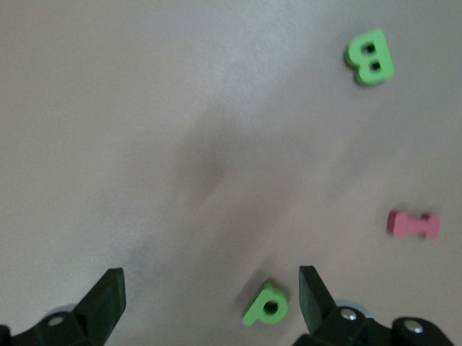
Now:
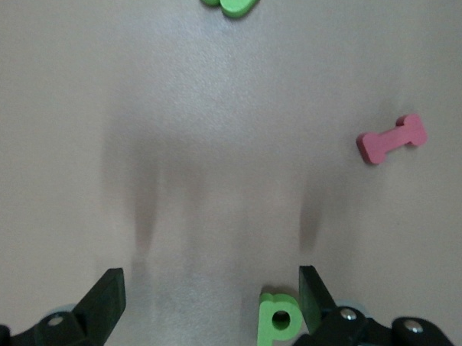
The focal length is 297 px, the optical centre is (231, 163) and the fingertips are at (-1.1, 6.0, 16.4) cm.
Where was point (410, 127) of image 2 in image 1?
[431, 223]
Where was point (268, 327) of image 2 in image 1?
[257, 311]
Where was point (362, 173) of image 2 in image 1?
[379, 236]
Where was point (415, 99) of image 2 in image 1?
[444, 206]
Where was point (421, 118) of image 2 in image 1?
[440, 220]
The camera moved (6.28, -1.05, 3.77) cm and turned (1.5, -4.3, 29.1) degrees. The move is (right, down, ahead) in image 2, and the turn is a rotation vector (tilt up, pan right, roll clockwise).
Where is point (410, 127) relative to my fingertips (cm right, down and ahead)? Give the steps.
Match in image 1: (431, 223)
Lens distortion: small
Corrected for the turn = (431, 223) rotated by (-1.5, 4.3, -29.1) degrees = (471, 117)
Disparity in x = 471 - 410 = 61 px
Pixels from centre = 471 - 231 = 240 px
Depth = (focal length * move right - pixels from centre * move ahead) / disparity = (297 * 6.28 - 240 * 3.77) / 61 = (1865.16 - 904.8) / 61 = 960.36 / 61 = 15.7 cm
Right of the camera = (x - centre x) * depth / focal length = (410 - 231) * 15.7 / 297 = 9.5 cm
Down from the camera = (y - centre y) * depth / focal length = (127 - 163) * 15.7 / 297 = -1.9 cm
Offset = (right, down, depth) - fingertips = (9.5, -1.9, 15.7) - (-1.1, 6.0, 16.4) = (10.6, -7.9, -0.7) cm
Is that point where the fingertips would close? no
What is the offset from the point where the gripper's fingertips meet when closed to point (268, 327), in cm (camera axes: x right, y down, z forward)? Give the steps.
Match in image 1: (257, 311)
Lens distortion: small
Corrected for the turn = (257, 311) rotated by (-1.5, 4.3, -29.1) degrees = (352, 285)
Disparity in x = 352 - 268 = 84 px
Pixels from centre = 352 - 231 = 121 px
Depth = (focal length * move right - pixels from centre * move ahead) / disparity = (297 * 6.28 - 121 * 3.77) / 84 = (1865.16 - 456.17) / 84 = 1408.99 / 84 = 16.8 cm
Right of the camera = (x - centre x) * depth / focal length = (268 - 231) * 16.8 / 297 = 2.1 cm
Down from the camera = (y - centre y) * depth / focal length = (327 - 163) * 16.8 / 297 = 9.3 cm
Offset = (right, down, depth) - fingertips = (2.1, 9.3, 16.8) - (-1.1, 6.0, 16.4) = (3.2, 3.3, 0.4) cm
Is that point where the fingertips would close? no
